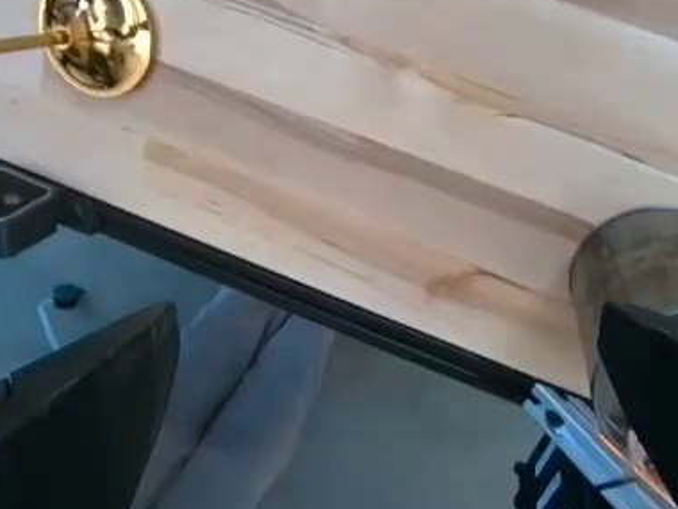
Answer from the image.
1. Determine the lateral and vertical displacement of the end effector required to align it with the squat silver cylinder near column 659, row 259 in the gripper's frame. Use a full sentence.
To center the squat silver cylinder near column 659, row 259 on the tool axis, the gripper moves 113 millimetres to the right and 38 millimetres down.
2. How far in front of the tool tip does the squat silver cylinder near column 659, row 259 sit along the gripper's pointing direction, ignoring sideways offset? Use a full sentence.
The approach-axis offset between the TCP and the squat silver cylinder near column 659, row 259 is 114 millimetres.
